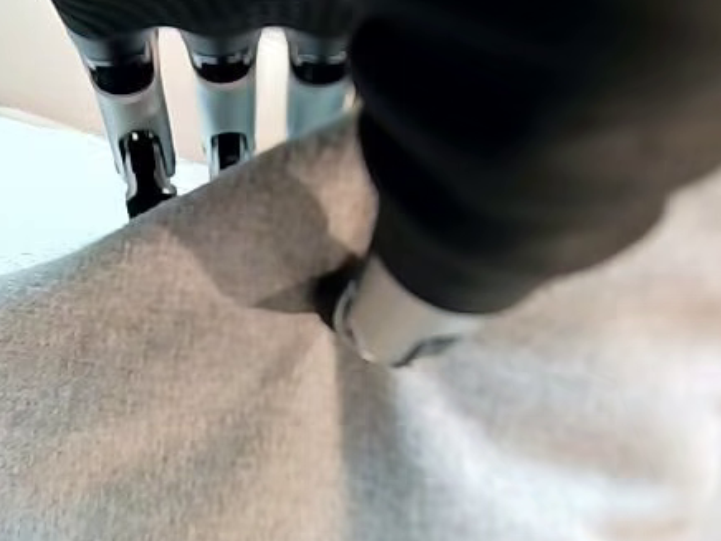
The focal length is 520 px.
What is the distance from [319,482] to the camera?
0.12m

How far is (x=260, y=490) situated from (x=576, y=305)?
3.94 inches

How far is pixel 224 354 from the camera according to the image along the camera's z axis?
11.7cm

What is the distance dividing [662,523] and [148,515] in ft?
0.43

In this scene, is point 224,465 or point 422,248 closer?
point 422,248

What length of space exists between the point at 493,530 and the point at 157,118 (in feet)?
0.45

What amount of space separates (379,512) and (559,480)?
0.05 m

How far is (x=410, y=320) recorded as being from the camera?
0.09 metres

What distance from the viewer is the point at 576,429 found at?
0.448 ft

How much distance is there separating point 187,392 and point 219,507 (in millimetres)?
27

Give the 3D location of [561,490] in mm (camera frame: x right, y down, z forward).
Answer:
(50, 55, 135)

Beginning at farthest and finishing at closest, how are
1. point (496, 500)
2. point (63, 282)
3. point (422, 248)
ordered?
point (496, 500)
point (63, 282)
point (422, 248)

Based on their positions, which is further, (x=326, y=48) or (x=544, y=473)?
(x=544, y=473)

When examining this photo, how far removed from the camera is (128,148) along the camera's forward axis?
13.8 cm

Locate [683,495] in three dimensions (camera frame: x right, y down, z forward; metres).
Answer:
(0.090, 0.063, 0.155)

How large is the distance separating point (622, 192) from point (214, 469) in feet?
0.33

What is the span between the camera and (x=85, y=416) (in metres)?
0.11

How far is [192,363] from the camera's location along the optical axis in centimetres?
11.6

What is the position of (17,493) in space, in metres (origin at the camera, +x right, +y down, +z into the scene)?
(-0.081, 0.053, 0.116)

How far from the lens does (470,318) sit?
8.6 centimetres

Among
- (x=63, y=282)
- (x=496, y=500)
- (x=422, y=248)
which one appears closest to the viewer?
(x=422, y=248)

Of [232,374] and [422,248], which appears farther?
[232,374]

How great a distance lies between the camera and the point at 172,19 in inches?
3.57
